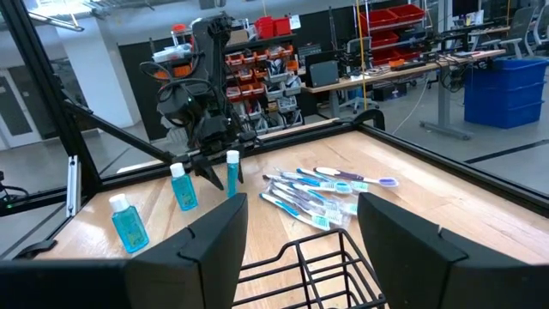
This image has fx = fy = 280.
(1) Is the gripper's right side, from the camera's view, the side facing the blue bottle @ (126, 220)?
Solution: no
(2) When listing objects in order starting from the image's right edge, does the white cap @ (118, 202) come after or before the gripper?
Solution: after
